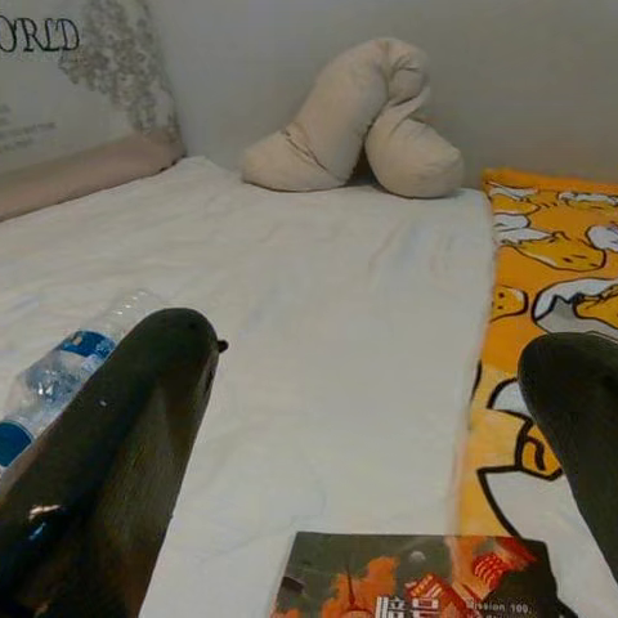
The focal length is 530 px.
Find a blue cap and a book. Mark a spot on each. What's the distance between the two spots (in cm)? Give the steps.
Blue cap: pixel (9, 438), depth ~ 34.6 cm
Book: pixel (352, 576), depth ~ 28.4 cm
Gap across the image ~ 22.9 cm
Depth gap = 34.6 - 28.4 = 6.2 cm
Total distance = sqrt(gap across the image**2 + depth gap**2) = sqrt(22.9**2 + 6.2**2) = 23.7 cm
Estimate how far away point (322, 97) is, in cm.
106.1
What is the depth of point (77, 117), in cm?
102.5
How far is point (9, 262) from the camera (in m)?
0.706
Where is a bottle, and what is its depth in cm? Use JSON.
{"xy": [45, 386], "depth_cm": 38.3}
